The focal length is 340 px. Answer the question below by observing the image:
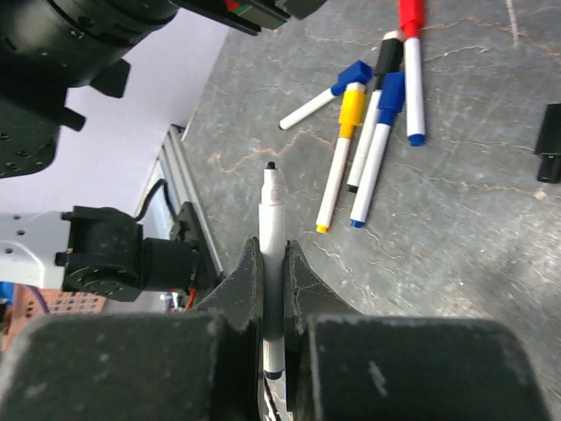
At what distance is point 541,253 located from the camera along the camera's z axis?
15.3 cm

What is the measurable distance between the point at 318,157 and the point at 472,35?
13.2 centimetres

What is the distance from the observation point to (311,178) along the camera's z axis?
28.8 cm

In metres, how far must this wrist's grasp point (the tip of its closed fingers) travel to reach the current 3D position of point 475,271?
0.105

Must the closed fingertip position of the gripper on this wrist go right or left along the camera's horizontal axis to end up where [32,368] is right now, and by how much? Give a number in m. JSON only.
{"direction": "left", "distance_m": 0.021}

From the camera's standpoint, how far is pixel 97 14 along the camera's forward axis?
0.139 meters

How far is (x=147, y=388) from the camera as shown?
30 millimetres

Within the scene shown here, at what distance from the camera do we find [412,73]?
0.702ft

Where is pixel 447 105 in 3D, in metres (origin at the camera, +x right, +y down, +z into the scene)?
(0.099, -0.063, 0.201)

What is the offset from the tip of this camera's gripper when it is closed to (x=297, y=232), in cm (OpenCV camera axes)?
(1.6, 0.1, 14.1)

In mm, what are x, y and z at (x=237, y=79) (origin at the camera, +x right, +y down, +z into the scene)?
(-54, -169, 437)

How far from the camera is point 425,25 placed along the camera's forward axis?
0.222m

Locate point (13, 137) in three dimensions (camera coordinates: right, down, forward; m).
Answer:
(-0.139, -0.039, 0.176)

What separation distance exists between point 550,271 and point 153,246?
0.348 meters

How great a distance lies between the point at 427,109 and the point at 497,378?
0.209 metres

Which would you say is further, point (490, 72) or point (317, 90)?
point (317, 90)

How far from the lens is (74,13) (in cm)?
14.0

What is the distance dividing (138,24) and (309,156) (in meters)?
0.175

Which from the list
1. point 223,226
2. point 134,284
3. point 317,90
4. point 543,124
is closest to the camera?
point 543,124

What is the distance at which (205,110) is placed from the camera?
1.667 feet

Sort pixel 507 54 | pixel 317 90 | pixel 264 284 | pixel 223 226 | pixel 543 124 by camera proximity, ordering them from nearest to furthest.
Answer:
1. pixel 264 284
2. pixel 543 124
3. pixel 507 54
4. pixel 317 90
5. pixel 223 226

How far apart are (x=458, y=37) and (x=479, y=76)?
0.033m

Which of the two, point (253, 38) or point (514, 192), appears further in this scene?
point (253, 38)

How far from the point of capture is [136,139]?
2.009 ft

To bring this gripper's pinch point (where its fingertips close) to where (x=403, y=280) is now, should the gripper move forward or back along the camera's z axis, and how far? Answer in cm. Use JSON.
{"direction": "forward", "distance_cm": 5.5}

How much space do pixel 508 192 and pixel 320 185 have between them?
137 millimetres

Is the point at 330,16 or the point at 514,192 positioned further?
the point at 330,16
